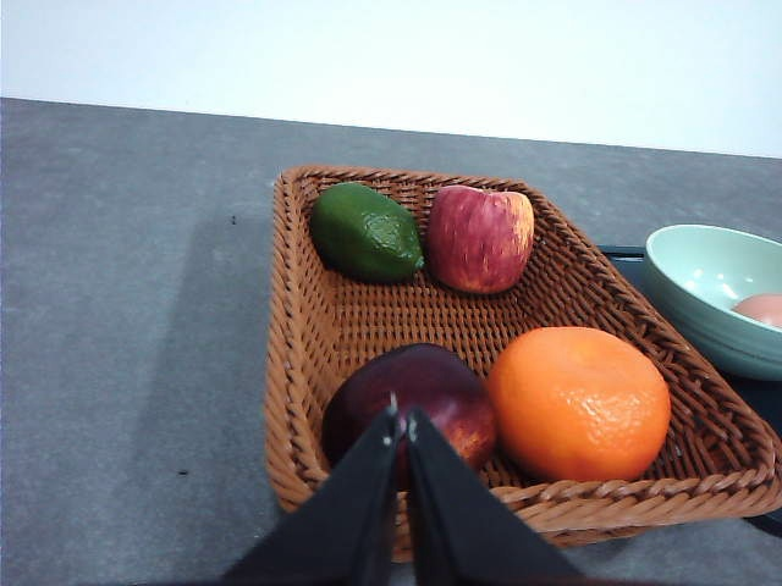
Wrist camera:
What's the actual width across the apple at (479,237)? The apple at (479,237) is approximately 7 cm in width.
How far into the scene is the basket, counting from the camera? From the viewpoint of this photo, the basket is 23 cm away.
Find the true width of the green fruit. A gripper closing on the green fruit needs an opening of about 8 cm.
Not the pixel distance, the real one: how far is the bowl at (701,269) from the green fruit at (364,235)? In the real scene, the bowl at (701,269) and the green fruit at (364,235) are separated by 25 cm, point to point.
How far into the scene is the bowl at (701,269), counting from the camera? The bowl at (701,269) is at a depth of 41 cm.
